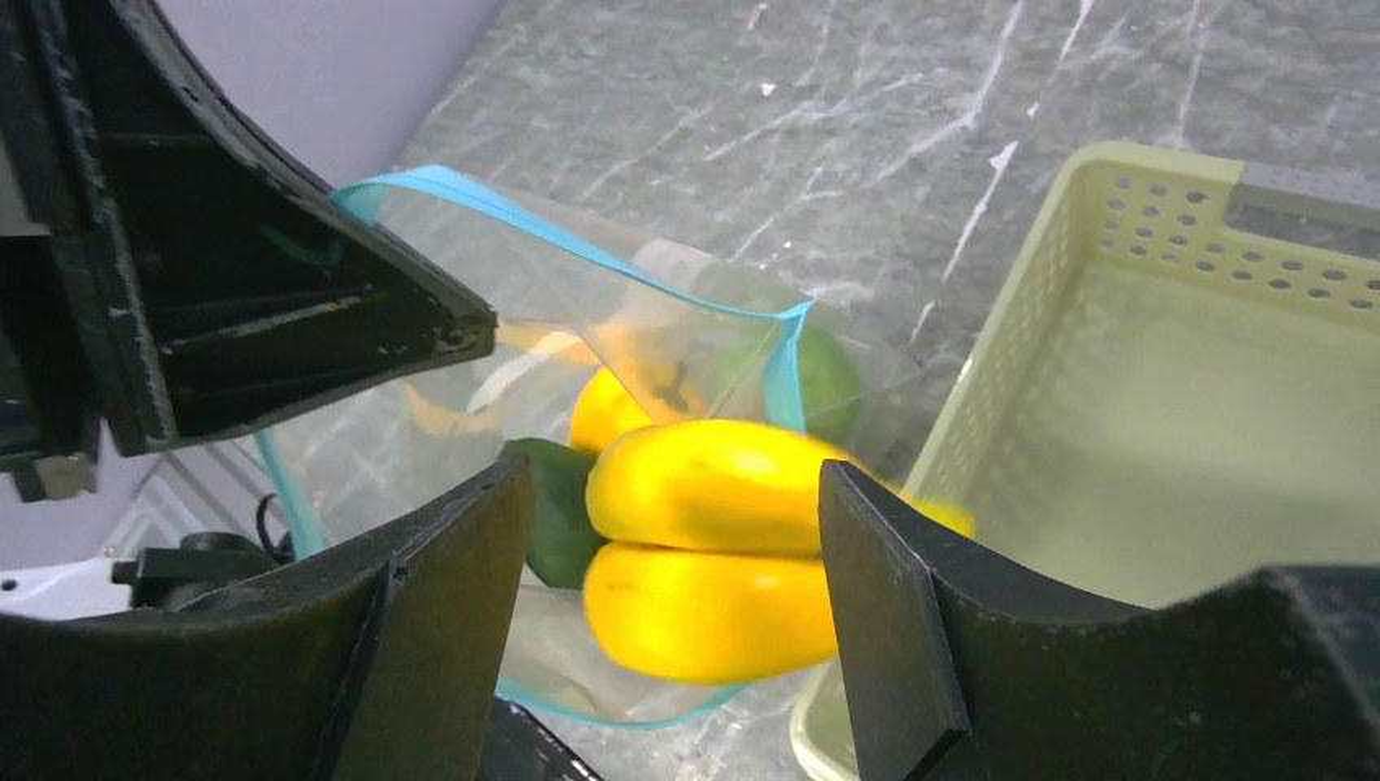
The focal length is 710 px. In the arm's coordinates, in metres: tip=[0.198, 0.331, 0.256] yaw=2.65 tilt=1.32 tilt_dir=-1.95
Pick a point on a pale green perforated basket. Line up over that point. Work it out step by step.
Pale green perforated basket: pixel (1152, 446)
Where the gripper would land: (728, 509)
Gap right in the picture ~ 0.134 m
Gap up in the picture ~ 0.068 m
Picture right, in the arm's axes = (cos(yaw), sin(yaw)) = (cos(2.65), sin(2.65)) = (-0.882, 0.472)
Picture up, in the arm's axes = (-sin(yaw), cos(yaw)) = (-0.472, -0.882)
Move = gap right * picture right + gap up * picture up = 0.134 * (-0.882, 0.472) + 0.068 * (-0.472, -0.882) = (-0.150, 0.003) m
Target = tip + move = (0.198, 0.331) + (-0.150, 0.003) = (0.048, 0.334) m
Distance to move = sqrt((-0.150)**2 + 0.003**2) = 0.150 m
Lined up before moving (within 0.02 m)? 0.150 >= 0.02, so no
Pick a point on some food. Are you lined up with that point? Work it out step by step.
Food: pixel (567, 541)
Where the gripper would land: (728, 509)
Gap right in the picture ~ -0.060 m
Gap up in the picture ~ 0.001 m
Picture right, in the arm's axes = (cos(yaw), sin(yaw)) = (cos(2.65), sin(2.65)) = (-0.882, 0.472)
Picture up, in the arm's axes = (-sin(yaw), cos(yaw)) = (-0.472, -0.882)
Move = gap right * picture right + gap up * picture up = -0.060 * (-0.882, 0.472) + 0.001 * (-0.472, -0.882) = (0.052, -0.029) m
Target = tip + move = (0.198, 0.331) + (0.052, -0.029) = (0.250, 0.302) m
Distance to move = sqrt(0.052**2 + (-0.029)**2) = 0.060 m
Lined up (within 0.02 m)? 0.060 >= 0.02, so no
